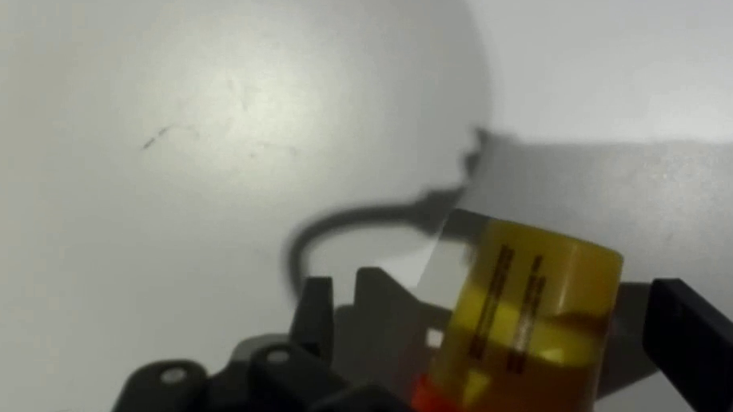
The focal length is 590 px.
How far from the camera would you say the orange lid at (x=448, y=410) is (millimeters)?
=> Maybe 146 mm.
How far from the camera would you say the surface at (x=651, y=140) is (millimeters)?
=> Maybe 175 mm.
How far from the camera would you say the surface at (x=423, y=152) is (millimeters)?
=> Maybe 182 mm.
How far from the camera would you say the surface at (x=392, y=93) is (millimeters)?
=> Maybe 182 mm.
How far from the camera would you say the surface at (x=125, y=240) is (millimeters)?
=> Maybe 196 mm.
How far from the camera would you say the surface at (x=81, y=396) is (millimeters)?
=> Maybe 203 mm.
